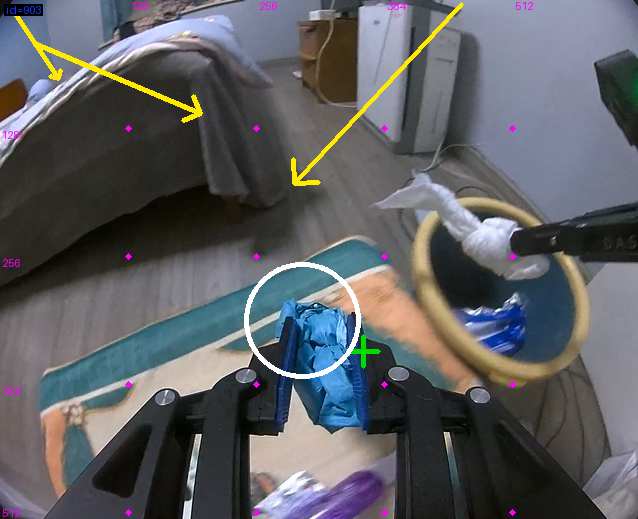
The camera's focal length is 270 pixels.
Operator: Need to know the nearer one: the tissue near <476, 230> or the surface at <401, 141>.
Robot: the tissue near <476, 230>
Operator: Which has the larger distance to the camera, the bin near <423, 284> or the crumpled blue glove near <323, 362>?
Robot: the bin
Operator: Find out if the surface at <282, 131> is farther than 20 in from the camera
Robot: yep
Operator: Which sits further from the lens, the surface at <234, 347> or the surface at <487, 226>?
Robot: the surface at <234, 347>
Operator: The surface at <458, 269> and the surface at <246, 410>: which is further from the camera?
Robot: the surface at <458, 269>
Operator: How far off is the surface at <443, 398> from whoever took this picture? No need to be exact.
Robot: 3 in
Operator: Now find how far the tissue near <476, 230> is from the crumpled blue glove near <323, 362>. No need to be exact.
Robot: 6 in
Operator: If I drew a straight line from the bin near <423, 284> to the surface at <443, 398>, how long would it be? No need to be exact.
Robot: 8 in
